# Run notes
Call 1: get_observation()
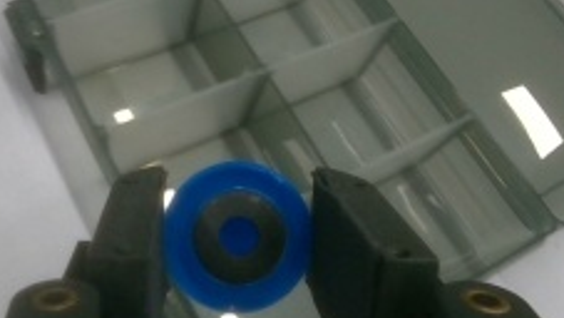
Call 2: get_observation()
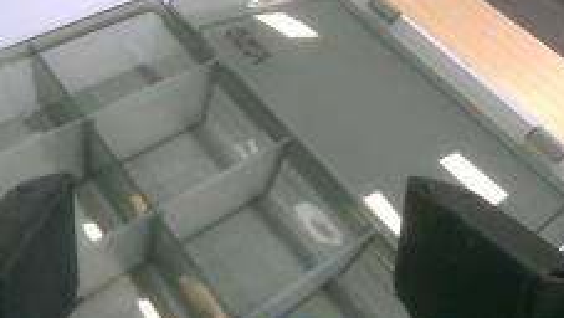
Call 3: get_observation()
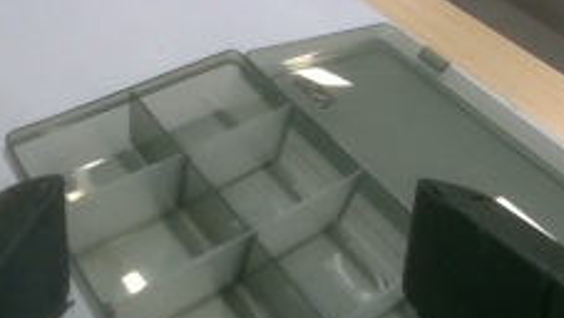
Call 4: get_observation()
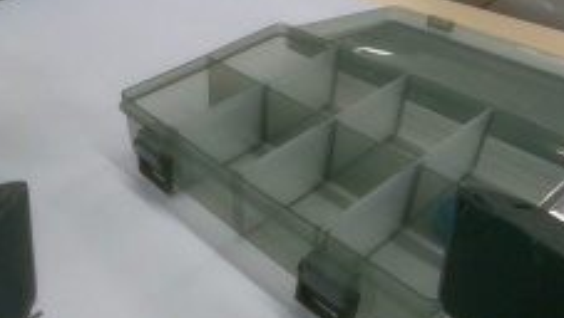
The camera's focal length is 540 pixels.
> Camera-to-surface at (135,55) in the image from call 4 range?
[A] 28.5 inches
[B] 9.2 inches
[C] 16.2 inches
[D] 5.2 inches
C
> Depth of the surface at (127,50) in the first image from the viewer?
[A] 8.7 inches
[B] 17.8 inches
A
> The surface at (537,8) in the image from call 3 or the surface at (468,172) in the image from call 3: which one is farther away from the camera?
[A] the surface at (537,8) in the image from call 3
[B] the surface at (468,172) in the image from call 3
A
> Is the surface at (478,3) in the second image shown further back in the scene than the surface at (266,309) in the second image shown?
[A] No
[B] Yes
B
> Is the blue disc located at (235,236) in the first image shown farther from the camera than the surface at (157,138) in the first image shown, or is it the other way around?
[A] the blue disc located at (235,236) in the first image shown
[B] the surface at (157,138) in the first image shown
B
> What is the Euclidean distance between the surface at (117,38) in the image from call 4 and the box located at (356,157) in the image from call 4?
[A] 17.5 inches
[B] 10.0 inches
B
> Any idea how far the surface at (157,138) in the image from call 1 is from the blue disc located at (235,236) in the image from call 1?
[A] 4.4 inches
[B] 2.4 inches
A
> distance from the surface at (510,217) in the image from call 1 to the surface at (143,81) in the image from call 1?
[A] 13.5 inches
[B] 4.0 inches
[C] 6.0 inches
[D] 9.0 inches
C
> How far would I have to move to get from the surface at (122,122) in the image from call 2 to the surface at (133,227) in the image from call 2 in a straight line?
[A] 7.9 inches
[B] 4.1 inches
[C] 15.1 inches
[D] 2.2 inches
D
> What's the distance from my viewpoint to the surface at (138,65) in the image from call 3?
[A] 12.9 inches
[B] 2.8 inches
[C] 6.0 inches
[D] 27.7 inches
A
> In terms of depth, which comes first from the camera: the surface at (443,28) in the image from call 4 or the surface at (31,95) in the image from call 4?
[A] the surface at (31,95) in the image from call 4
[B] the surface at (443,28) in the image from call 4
A
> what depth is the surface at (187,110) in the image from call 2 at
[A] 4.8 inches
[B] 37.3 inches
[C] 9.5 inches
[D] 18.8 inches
C
